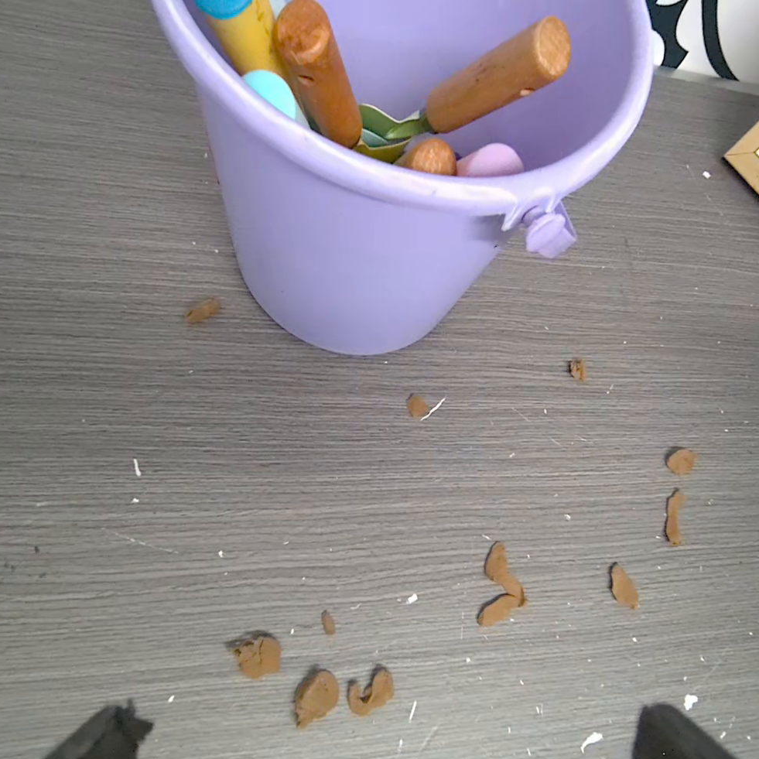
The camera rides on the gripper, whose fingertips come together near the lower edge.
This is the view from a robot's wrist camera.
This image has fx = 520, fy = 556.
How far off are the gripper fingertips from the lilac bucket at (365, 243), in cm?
That's about 17.0 cm.

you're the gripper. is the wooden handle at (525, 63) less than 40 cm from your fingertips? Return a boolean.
true

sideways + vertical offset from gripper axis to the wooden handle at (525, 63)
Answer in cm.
It's 6.2 cm right and 12.4 cm up in the gripper's frame.

